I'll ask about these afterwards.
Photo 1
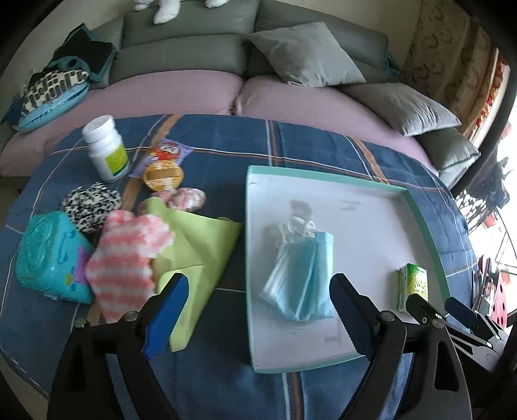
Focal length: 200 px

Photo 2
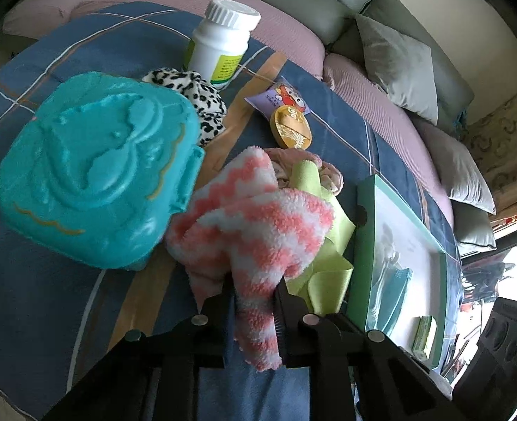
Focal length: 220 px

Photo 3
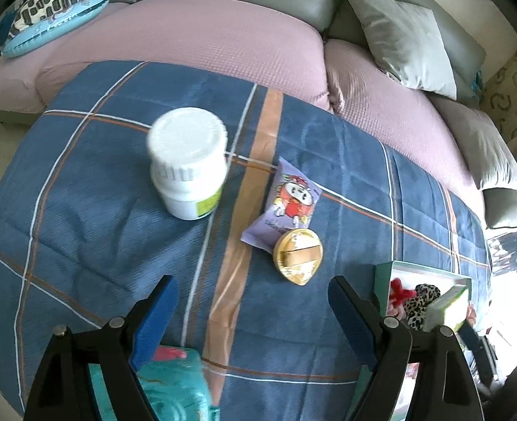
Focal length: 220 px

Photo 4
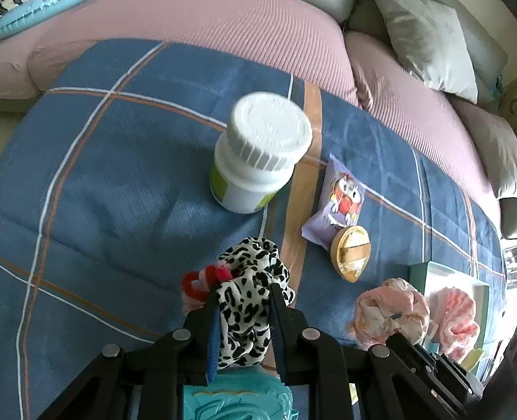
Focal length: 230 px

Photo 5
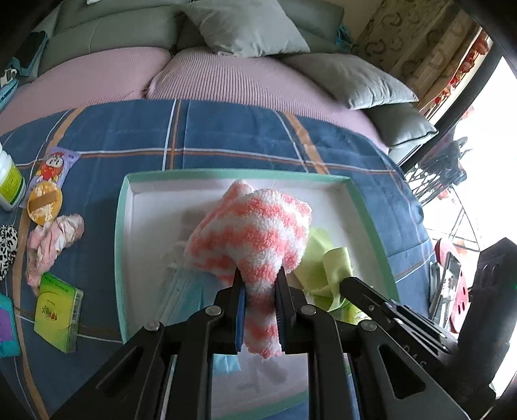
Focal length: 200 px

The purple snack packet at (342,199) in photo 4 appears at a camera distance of 21.5 cm.
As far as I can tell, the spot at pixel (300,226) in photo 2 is 10.2 cm from the camera.
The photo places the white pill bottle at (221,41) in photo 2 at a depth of 15.2 cm.
